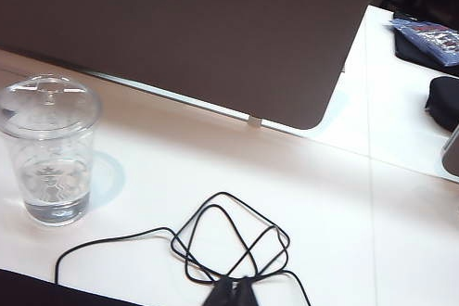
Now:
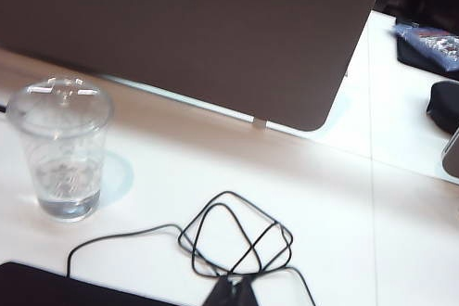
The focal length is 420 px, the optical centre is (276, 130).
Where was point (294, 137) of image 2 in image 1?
[290, 135]
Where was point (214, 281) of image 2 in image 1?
[210, 286]
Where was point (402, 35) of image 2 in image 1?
[400, 30]
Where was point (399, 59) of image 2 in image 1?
[396, 54]
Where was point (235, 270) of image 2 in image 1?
[231, 275]
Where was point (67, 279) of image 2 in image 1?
[55, 286]
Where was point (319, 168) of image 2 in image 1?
[316, 167]
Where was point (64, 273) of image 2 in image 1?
[52, 280]
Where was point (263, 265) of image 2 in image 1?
[259, 270]
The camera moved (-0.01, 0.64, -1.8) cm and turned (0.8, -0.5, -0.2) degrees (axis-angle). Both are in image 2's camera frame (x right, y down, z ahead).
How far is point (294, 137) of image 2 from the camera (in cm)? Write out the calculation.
Match in image 1: (290, 135)
Lens distortion: small
Without the rotation = (290, 135) rotated by (-0.8, 0.5, 0.2) degrees = (294, 141)
Disparity in y = 141 − 137 = 4 px, too small to triangulate
Estimated depth ≈ 71.3 cm
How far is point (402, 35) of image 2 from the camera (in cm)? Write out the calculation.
Match in image 1: (400, 30)
Lens distortion: small
Without the rotation = (400, 30) rotated by (-0.8, 0.5, 0.2) degrees = (404, 36)
Disparity in x = 404 − 402 = 2 px, too small to triangulate
Estimated depth ≈ 114.2 cm
